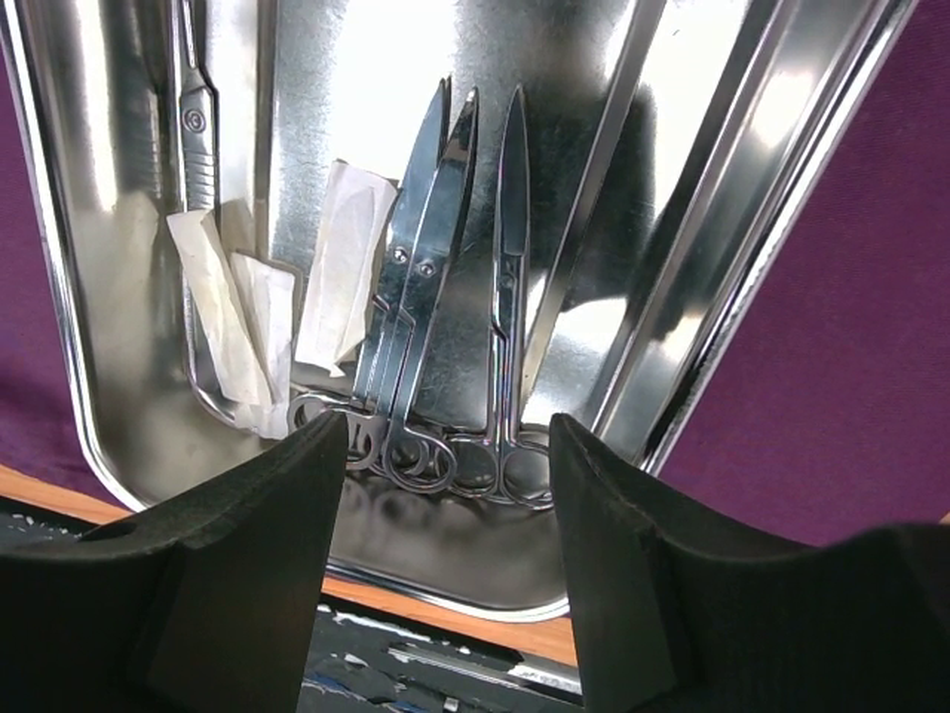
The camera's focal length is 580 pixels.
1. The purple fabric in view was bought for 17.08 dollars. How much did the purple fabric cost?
17.08 dollars
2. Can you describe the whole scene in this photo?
A shiny metal tray holds several metal instruments, including scissors, along with a few small white paper-like packets. The tray rests over a purple cloth, with a strip of orange-brown wood and a dark, worn surface near the bottom. Two dark gripper fingers reach in from the lower edge.
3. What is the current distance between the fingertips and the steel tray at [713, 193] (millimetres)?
91
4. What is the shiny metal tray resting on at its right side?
A purple cloth
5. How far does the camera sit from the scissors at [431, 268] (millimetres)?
168
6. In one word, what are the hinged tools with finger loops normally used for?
Cutting
